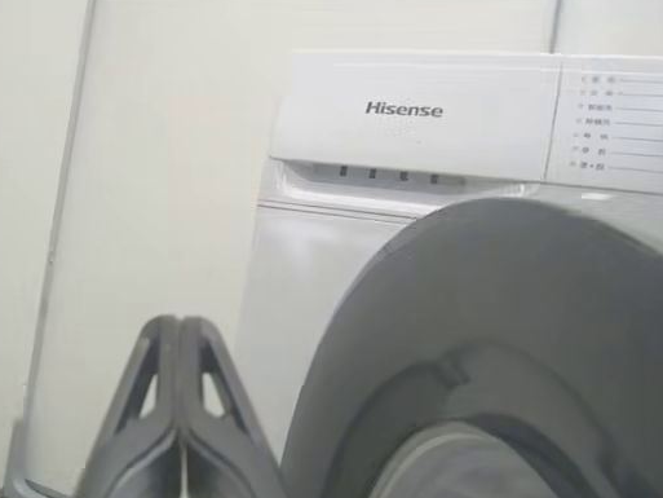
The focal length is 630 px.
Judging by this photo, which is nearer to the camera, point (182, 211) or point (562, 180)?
point (562, 180)

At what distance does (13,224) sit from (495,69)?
0.889m

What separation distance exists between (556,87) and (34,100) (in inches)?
35.65

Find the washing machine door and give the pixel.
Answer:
(568, 307)

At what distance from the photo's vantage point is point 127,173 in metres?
1.146

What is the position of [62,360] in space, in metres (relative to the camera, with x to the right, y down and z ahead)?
(-0.515, 0.219, 1.159)

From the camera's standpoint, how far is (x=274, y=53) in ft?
3.605

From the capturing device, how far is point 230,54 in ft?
3.660

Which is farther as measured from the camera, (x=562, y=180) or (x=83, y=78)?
(x=83, y=78)

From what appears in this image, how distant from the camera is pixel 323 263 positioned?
51.5cm

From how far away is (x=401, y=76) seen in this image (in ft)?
1.741

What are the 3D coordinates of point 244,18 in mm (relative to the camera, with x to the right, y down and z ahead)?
(-149, -402, 1114)

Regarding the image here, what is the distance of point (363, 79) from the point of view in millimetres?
537

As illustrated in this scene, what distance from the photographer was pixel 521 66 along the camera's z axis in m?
0.512

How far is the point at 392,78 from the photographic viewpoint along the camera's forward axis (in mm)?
532

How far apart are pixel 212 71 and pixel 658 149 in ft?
2.640

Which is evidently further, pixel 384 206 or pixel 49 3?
pixel 49 3

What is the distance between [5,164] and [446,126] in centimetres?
82.7
